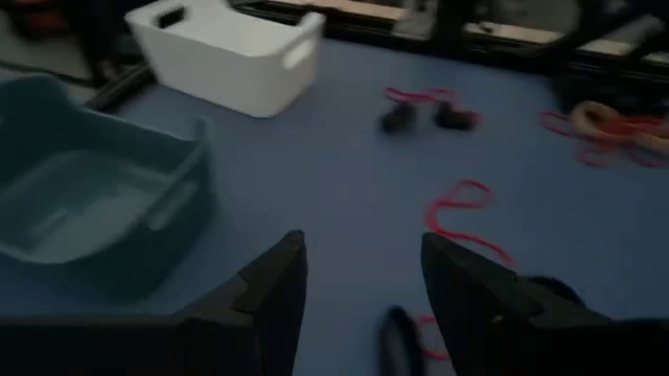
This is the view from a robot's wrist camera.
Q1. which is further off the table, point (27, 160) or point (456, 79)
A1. Point (27, 160)

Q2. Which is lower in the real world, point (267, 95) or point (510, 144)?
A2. Point (510, 144)

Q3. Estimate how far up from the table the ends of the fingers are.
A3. Roughly 14.7 centimeters

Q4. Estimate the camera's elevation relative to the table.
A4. Roughly 24.1 centimeters

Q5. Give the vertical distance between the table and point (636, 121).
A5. Roughly 1.7 centimeters

